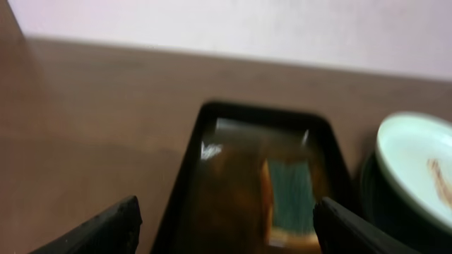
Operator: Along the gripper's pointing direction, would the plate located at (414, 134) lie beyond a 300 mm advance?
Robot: Nope
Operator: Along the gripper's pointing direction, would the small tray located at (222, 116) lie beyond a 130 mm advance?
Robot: Yep
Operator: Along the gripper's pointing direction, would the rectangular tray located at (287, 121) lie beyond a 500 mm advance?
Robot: Nope
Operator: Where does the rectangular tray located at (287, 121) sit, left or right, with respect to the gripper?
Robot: Right
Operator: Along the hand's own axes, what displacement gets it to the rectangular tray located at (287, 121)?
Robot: Right 90 mm, down 71 mm, forward 245 mm
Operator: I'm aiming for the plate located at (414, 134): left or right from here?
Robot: Right
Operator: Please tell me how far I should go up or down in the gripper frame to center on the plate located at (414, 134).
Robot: Down 87 mm
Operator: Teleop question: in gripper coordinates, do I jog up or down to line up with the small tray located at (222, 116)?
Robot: Down
